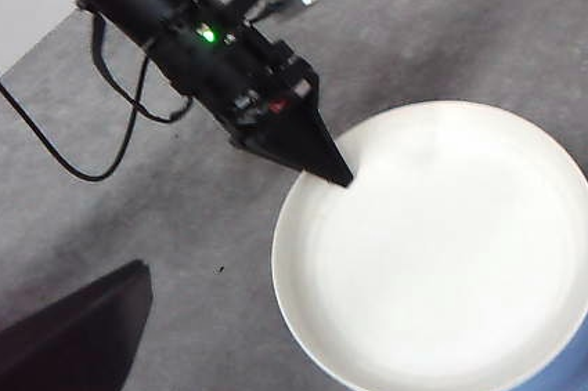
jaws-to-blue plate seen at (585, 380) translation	right: 12.3 centimeters; down: 20.3 centimeters; forward: 19.0 centimeters
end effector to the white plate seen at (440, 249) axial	23.2 centimeters
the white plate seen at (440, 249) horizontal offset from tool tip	right: 3.8 centimeters
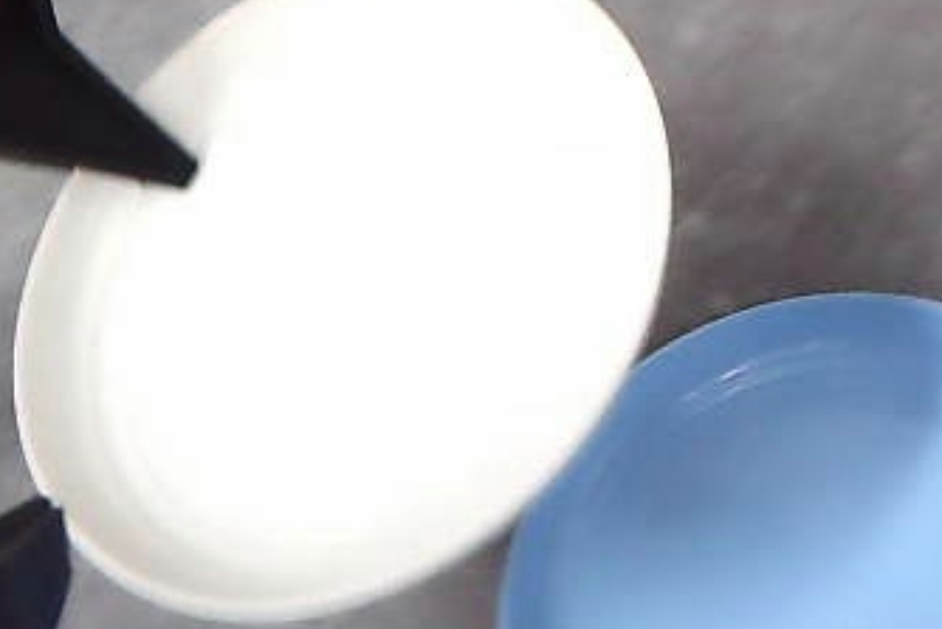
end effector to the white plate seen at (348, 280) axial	23.2 centimeters
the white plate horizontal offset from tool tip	left: 5.4 centimeters
